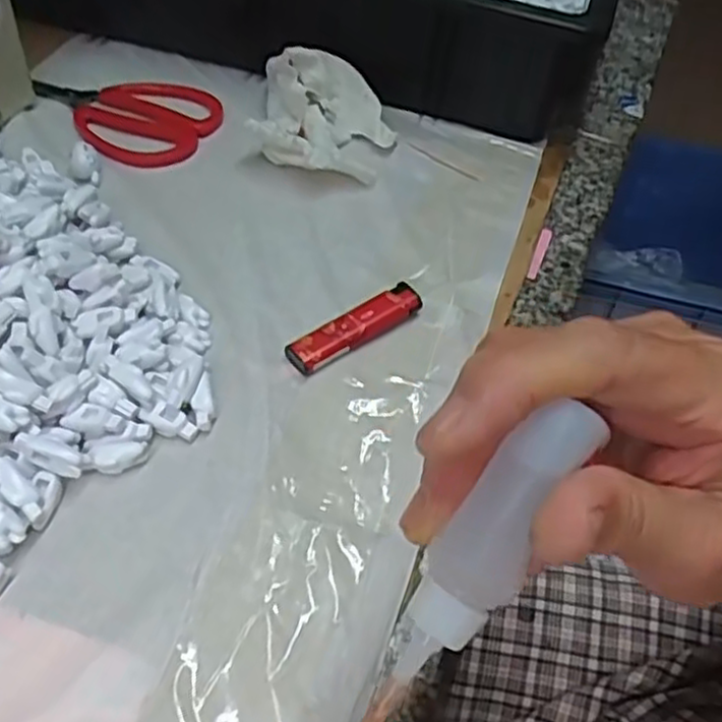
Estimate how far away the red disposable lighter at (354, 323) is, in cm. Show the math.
Edge pixels: (292, 365), (419, 294)
Physical span ~ 7.3 cm
Span in the image = sqrt((419 - 292)**2 + (365 - 294)**2) = 145 px
Focal length ~ 750 px
Depth = focal length * physical span / span in the image = 750 * 7.3 / 145 = 37.8 cm
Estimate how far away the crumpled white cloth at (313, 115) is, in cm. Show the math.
Edge pixels: (267, 96), (397, 139)
Physical span ~ 8.6 cm
Span in the image = sqrt((397 - 267)**2 + (139 - 96)**2) = 137 px
Depth = focal length * physical span / span in the image = 750 * 8.6 / 137 = 47.1 cm
